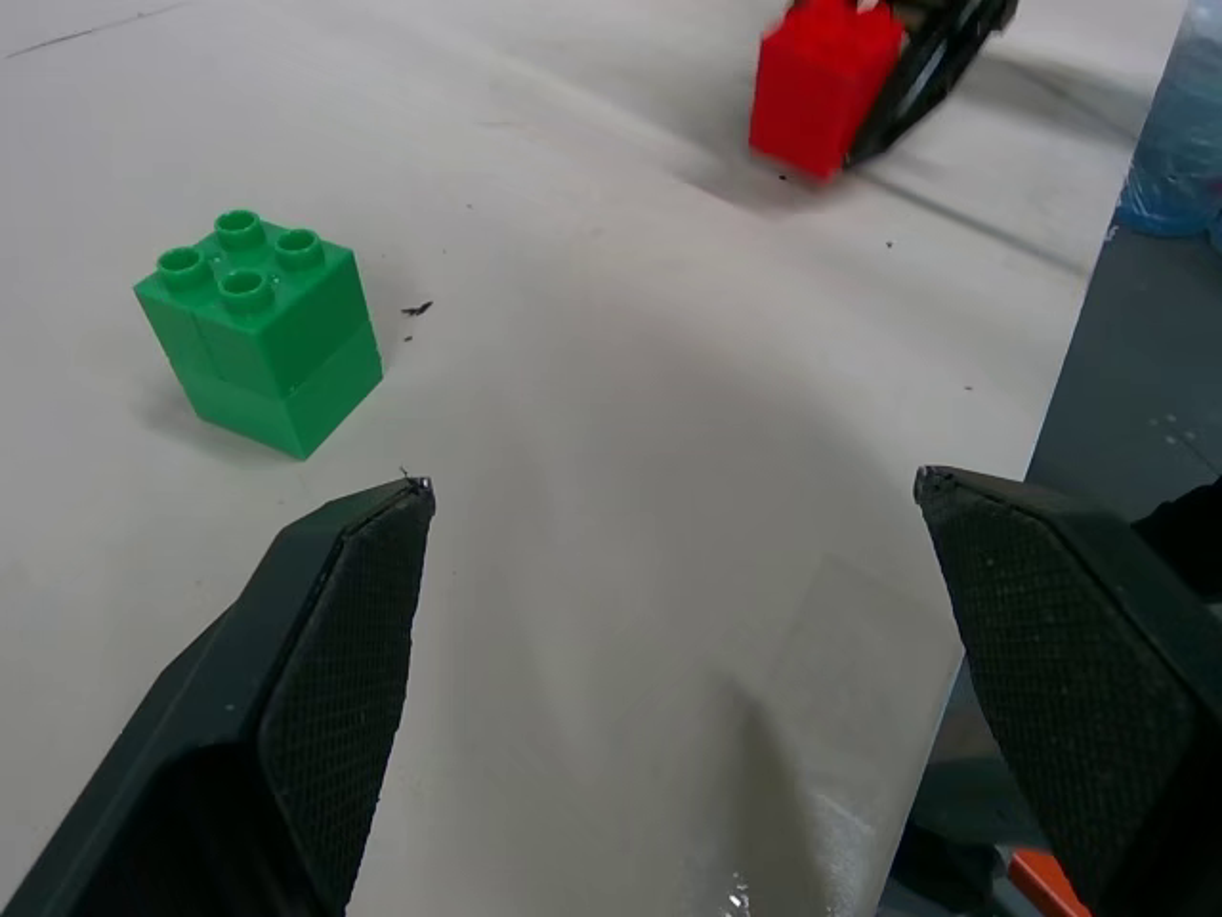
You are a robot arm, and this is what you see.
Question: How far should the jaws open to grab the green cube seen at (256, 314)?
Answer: It measures about 4.6 cm.

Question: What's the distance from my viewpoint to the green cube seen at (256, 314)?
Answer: Close to 14.8 cm.

